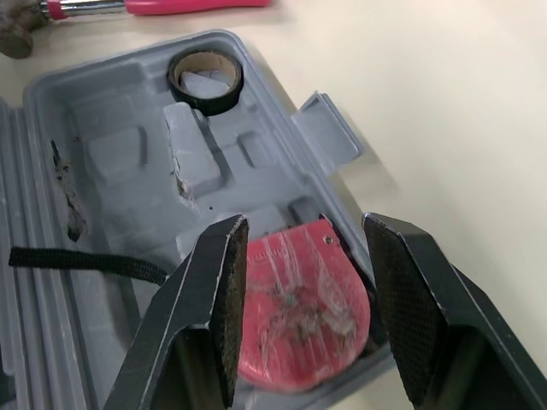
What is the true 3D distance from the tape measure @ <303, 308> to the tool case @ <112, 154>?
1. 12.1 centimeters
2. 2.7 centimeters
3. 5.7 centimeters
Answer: 1.
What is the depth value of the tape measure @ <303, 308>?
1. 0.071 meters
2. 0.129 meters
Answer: 2.
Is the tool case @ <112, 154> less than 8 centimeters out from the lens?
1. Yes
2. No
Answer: 2.
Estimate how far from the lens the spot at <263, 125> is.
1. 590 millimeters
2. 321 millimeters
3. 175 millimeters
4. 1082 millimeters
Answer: 3.
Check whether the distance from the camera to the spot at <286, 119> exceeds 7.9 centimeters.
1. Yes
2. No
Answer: 1.
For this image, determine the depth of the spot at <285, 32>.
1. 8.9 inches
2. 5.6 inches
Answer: 1.
